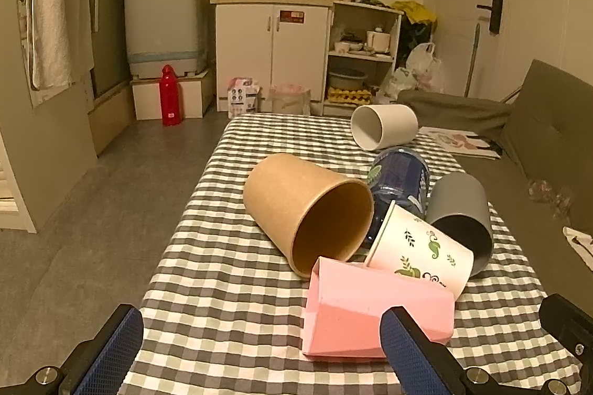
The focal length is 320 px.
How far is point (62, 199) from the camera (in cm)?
123.8
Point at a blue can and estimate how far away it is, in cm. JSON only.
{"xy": [399, 175], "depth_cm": 28.4}
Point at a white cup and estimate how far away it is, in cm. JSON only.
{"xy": [376, 125], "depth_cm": 47.7}
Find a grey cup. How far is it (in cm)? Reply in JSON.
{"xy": [457, 208], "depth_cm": 24.3}
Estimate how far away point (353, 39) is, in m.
1.937
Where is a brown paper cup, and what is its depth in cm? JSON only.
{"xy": [326, 220], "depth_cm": 29.7}
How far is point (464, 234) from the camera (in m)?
0.268
